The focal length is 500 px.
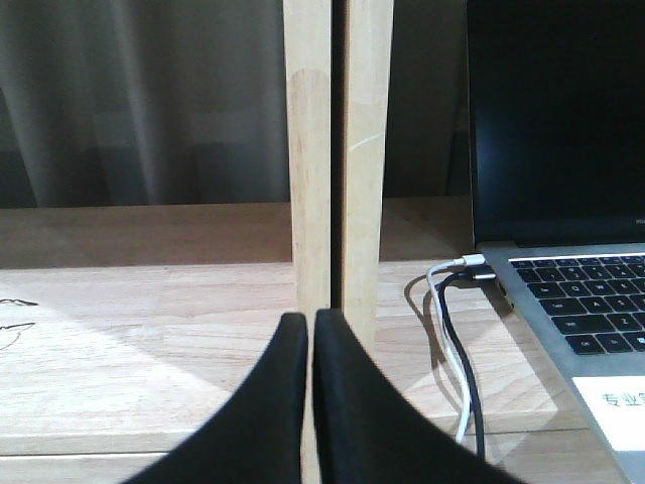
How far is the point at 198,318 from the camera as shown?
1.230ft

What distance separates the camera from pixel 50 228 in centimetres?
50.6

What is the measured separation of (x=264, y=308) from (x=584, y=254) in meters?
0.270

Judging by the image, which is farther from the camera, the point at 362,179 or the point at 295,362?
the point at 362,179

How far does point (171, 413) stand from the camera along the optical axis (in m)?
0.299

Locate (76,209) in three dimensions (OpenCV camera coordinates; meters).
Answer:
(-0.256, -0.013, 0.544)

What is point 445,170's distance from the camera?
62.5 centimetres

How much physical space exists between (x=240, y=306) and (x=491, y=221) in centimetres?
23.0

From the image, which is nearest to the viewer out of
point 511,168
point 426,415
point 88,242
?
point 426,415

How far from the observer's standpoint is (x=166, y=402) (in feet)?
1.002

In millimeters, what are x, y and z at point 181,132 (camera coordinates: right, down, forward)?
(-157, -106, 600)

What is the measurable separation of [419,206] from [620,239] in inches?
7.33

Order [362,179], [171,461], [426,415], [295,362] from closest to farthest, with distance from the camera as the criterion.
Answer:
1. [171,461]
2. [295,362]
3. [362,179]
4. [426,415]

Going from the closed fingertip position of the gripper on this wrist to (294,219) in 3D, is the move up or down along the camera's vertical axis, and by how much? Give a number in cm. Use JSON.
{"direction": "up", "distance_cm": 3.1}

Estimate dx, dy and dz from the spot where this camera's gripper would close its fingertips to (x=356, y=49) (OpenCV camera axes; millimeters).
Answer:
(17, -98, 77)

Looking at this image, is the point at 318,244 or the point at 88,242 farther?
the point at 88,242

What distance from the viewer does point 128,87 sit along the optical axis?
22.50 inches

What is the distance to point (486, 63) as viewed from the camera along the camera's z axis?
16.88 inches

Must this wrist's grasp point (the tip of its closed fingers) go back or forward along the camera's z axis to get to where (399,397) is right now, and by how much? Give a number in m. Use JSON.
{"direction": "back", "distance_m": 0.041}

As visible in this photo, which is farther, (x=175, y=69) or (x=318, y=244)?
(x=175, y=69)

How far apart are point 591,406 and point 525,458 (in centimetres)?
5.4

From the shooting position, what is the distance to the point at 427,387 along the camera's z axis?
31.6 cm

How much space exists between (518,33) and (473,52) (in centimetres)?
4.0

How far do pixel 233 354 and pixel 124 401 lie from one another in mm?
72

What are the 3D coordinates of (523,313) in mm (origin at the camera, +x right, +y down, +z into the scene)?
(150, 66, 358)

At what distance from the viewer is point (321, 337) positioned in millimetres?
101

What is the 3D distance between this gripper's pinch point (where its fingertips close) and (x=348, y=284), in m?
0.133
